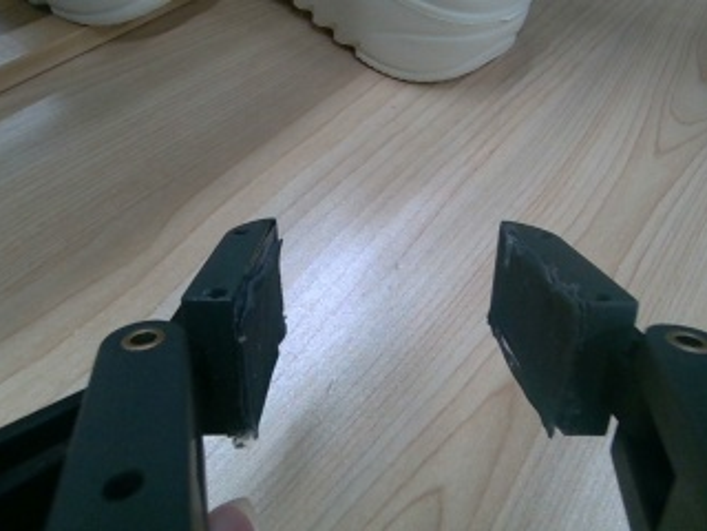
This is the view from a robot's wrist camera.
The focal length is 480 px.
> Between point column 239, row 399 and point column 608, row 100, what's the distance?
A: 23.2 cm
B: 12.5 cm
A
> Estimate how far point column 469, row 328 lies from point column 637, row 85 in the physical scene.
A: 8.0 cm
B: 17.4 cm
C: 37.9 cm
B
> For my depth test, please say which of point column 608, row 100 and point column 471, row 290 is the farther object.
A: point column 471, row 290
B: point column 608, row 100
B
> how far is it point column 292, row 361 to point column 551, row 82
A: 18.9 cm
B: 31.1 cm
A
